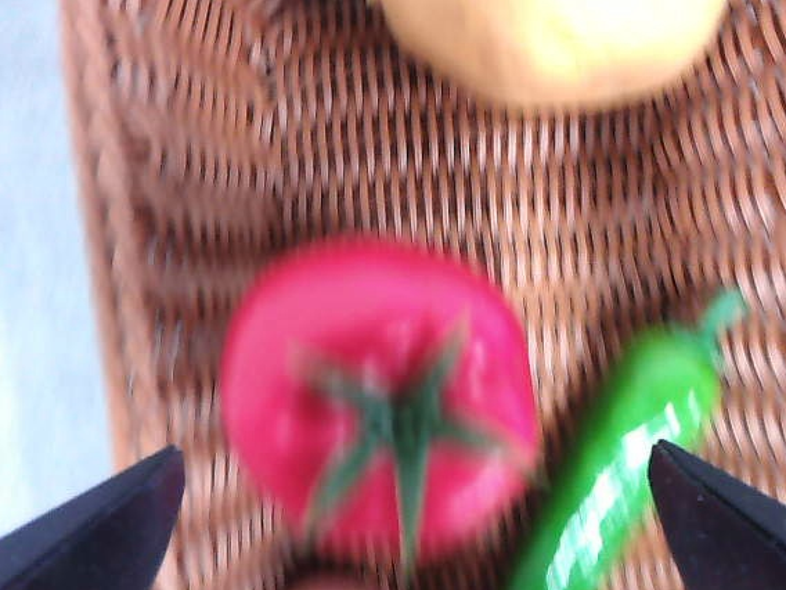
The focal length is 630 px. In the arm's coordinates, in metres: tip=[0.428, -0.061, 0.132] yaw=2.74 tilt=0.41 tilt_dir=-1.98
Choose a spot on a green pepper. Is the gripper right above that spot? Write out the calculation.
Green pepper: pixel (617, 482)
Where the gripper would land: (424, 443)
Offset right in the picture: about 0.057 m
Offset up in the picture: about -0.018 m
Picture right, in the arm's axes = (cos(yaw), sin(yaw)) = (cos(2.74), sin(2.74)) = (-0.920, 0.391)
Picture up, in the arm's axes = (-sin(yaw), cos(yaw)) = (-0.391, -0.920)
Move = offset right * picture right + offset up * picture up = 0.057 * (-0.920, 0.391) + (-0.018) * (-0.391, -0.920) = (-0.045, 0.039) m
New position = tip + move = (0.428, -0.061) + (-0.045, 0.039) = (0.383, -0.022) m
Distance to move = sqrt((-0.045)^2 + 0.039^2) = 0.060 m
Lined up (within 0.02 m)? 0.060 >= 0.02, so no
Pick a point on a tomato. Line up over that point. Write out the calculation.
Tomato: pixel (382, 399)
Where the gripper would land: (424, 443)
Offset right in the picture: about -0.010 m
Offset up in the picture: about 0.010 m
Picture right, in the arm's axes = (cos(yaw), sin(yaw)) = (cos(2.74), sin(2.74)) = (-0.920, 0.391)
Picture up, in the arm's axes = (-sin(yaw), cos(yaw)) = (-0.391, -0.920)
Move = offset right * picture right + offset up * picture up = -0.010 * (-0.920, 0.391) + 0.010 * (-0.391, -0.920) = (0.005, -0.013) m
New position = tip + move = (0.428, -0.061) + (0.005, -0.013) = (0.433, -0.074) m
Distance to move = sqrt(0.005^2 + (-0.013)^2) = 0.014 m
Lined up before moving (within 0.02 m)? 0.014 < 0.02, so yes
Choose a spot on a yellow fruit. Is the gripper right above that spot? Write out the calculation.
Yellow fruit: pixel (555, 32)
Where the gripper would land: (424, 443)
Offset right in the picture: about 0.034 m
Offset up in the picture: about 0.100 m
Picture right, in the arm's axes = (cos(yaw), sin(yaw)) = (cos(2.74), sin(2.74)) = (-0.920, 0.391)
Picture up, in the arm's axes = (-sin(yaw), cos(yaw)) = (-0.391, -0.920)
Move = offset right * picture right + offset up * picture up = 0.034 * (-0.920, 0.391) + 0.100 * (-0.391, -0.920) = (-0.070, -0.079) m
New position = tip + move = (0.428, -0.061) + (-0.070, -0.079) = (0.358, -0.140) m
Distance to move = sqrt((-0.070)^2 + (-0.079)^2) = 0.106 m
Lined up (within 0.02 m)? 0.106 >= 0.02, so no
